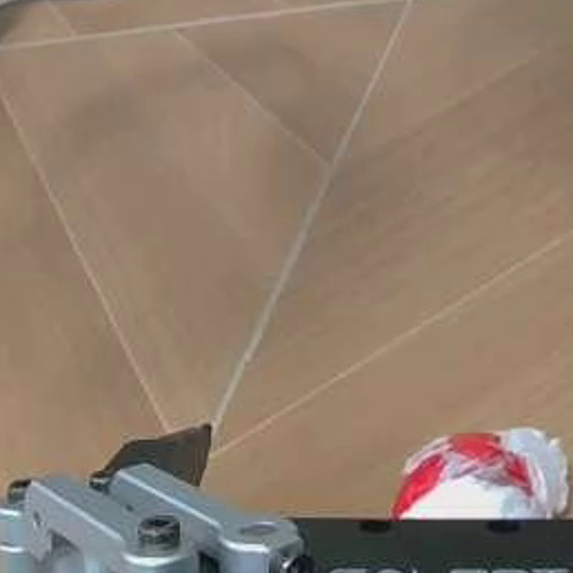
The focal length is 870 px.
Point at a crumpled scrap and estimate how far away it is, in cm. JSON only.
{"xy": [480, 478], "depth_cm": 25.9}
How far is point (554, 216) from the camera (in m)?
0.408
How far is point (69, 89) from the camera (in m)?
0.656
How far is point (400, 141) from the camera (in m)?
0.490
